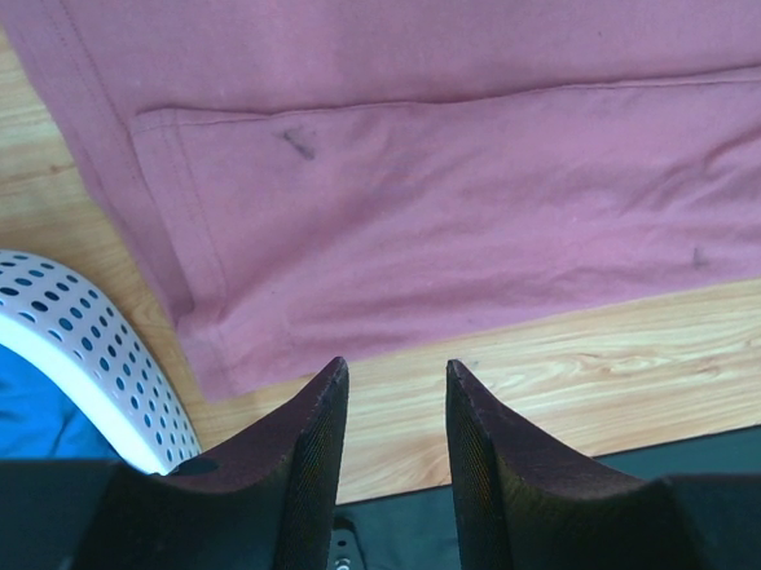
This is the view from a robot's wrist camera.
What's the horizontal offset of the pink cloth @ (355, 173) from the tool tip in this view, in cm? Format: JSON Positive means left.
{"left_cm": 2.1}
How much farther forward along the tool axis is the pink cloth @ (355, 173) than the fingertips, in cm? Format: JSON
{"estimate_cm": 12.4}
